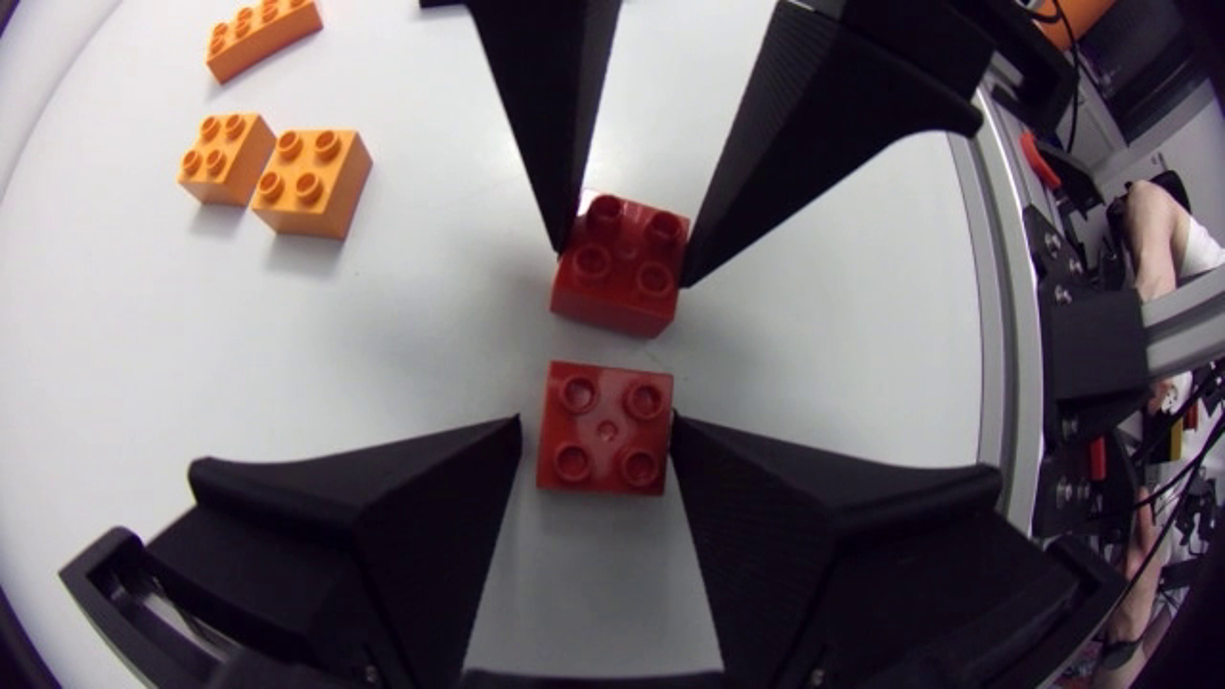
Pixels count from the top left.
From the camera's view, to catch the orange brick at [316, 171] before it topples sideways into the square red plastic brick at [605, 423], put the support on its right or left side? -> right
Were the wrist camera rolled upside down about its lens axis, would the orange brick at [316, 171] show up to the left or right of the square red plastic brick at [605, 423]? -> right
